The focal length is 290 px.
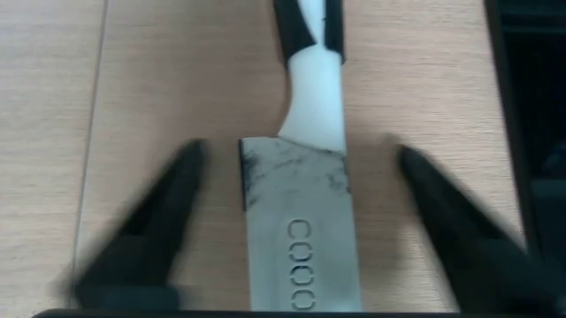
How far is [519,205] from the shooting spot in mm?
135

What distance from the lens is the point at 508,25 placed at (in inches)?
6.15

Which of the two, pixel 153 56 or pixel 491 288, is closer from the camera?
pixel 491 288

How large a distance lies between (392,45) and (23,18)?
19.7cm

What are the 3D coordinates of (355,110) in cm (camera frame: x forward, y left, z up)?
(14.3, -3.7, 2.4)

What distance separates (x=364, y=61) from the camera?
0.150 metres

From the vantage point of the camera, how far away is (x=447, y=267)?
0.294 feet

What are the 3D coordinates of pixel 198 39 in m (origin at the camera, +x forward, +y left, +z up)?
(0.152, 0.044, 0.063)

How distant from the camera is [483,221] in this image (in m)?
0.085

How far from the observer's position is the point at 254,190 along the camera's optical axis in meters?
0.120

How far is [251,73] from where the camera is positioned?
0.148 metres

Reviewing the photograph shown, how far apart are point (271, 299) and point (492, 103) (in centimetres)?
14.5

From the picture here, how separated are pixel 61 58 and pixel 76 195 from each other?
0.073 metres

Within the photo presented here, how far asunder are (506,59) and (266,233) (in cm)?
15.6

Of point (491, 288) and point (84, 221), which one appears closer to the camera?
point (491, 288)

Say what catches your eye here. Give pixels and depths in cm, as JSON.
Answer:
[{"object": "blade", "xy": [296, 238], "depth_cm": 11.4}]

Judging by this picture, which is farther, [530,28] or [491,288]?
[530,28]

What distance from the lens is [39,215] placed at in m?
0.127
